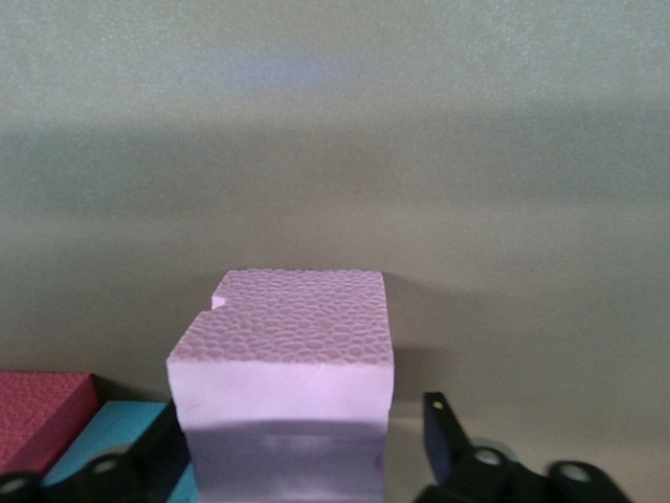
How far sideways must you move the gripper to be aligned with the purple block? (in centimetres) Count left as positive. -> 0.4
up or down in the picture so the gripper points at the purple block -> up
